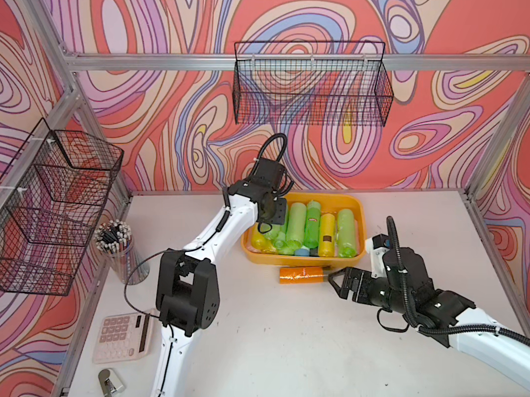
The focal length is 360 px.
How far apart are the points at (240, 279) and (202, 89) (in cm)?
53.3
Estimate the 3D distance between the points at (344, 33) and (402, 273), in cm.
62.2
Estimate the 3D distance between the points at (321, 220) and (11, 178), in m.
0.734
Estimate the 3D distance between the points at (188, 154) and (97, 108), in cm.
27.6
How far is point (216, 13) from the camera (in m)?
0.849
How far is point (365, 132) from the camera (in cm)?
110.2
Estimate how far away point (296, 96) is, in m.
1.009
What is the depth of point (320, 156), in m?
1.161
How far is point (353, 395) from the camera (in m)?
0.821
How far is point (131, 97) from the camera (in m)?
0.990
